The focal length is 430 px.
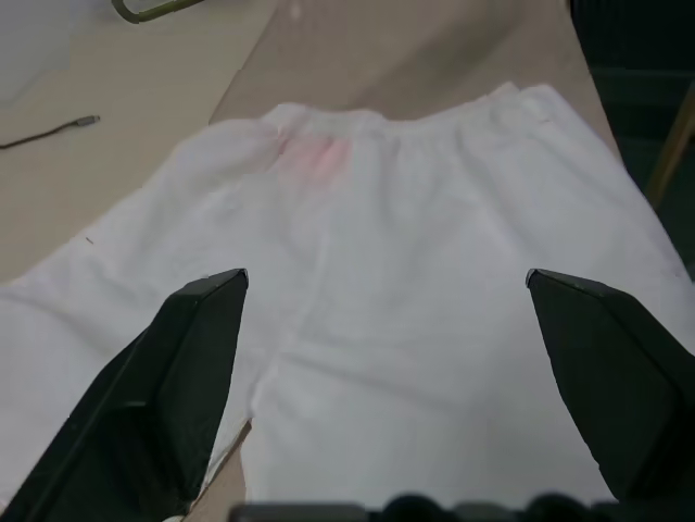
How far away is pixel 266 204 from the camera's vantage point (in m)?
0.338

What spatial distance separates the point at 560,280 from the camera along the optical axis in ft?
0.302

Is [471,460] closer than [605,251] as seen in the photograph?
Yes

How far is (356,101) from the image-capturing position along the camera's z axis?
0.432 meters

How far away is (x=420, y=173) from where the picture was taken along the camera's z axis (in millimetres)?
324

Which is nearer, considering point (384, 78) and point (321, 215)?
point (321, 215)

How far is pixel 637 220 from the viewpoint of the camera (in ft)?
0.813

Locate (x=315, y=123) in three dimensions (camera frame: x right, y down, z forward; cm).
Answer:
(-2.7, -12.1, 37.7)

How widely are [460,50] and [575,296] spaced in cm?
44.1

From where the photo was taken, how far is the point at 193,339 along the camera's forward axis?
0.238ft

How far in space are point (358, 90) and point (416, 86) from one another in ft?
0.195

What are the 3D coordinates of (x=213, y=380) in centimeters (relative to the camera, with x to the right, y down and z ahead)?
(-2.5, 2.3, 8.1)

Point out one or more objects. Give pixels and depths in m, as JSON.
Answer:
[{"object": "shorts", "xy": [413, 306], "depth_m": 0.258}]

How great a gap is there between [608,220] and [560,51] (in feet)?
0.819

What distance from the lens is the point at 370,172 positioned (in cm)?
32.5

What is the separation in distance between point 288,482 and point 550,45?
18.05 inches

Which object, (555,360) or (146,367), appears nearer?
(146,367)

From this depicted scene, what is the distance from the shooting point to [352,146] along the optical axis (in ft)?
1.153
